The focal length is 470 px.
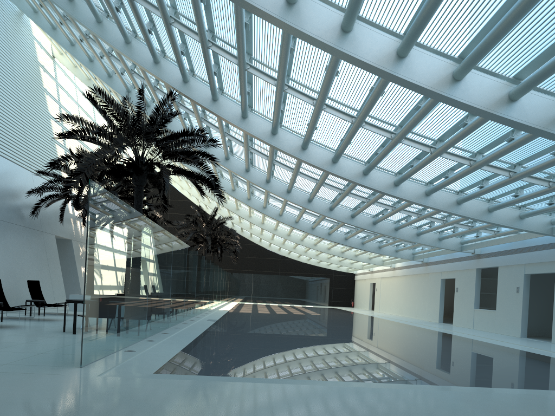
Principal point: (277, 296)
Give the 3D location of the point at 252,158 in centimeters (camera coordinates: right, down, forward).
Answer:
(-98, -544, 1870)

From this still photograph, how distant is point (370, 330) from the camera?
17077mm

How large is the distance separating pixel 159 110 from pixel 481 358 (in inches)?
427

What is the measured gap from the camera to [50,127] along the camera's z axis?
74.8 feet

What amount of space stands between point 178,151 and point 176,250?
297 cm

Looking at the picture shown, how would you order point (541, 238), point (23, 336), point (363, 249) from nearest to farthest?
1. point (23, 336)
2. point (541, 238)
3. point (363, 249)

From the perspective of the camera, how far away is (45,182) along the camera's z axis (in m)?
21.2

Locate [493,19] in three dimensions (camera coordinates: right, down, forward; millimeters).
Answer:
(2952, -3784, 6459)

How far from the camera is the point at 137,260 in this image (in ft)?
31.1

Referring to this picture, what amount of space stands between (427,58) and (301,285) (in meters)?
36.0

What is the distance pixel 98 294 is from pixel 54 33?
17.1 meters

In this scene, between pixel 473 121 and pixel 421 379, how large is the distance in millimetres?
4897

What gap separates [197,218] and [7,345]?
24268mm

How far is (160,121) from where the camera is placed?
13123 millimetres

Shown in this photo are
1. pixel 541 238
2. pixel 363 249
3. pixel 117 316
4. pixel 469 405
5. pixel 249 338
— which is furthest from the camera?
pixel 363 249

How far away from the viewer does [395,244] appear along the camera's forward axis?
2601 cm

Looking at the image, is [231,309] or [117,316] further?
[231,309]

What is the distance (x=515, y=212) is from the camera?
13.8 m

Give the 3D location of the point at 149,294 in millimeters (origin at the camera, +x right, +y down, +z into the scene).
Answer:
(-2902, -21, 10699)

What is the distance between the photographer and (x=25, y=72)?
21.0 meters

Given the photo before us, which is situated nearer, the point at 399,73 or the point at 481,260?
the point at 399,73

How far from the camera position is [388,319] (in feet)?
85.5

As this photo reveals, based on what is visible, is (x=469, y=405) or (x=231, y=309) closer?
(x=469, y=405)
